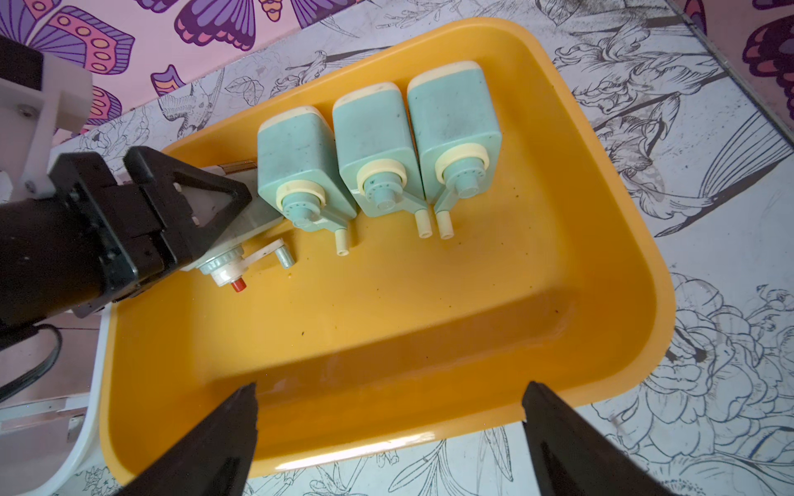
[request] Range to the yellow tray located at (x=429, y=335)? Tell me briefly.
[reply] 0.219 m or so.
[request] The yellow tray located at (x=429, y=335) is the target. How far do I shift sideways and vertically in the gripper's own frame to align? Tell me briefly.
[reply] Move 0.029 m to the right and 0.070 m down.
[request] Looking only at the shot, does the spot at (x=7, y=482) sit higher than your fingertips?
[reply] No.
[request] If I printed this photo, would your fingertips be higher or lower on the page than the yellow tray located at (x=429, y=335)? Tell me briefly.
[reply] The fingertips are lower in the photo.
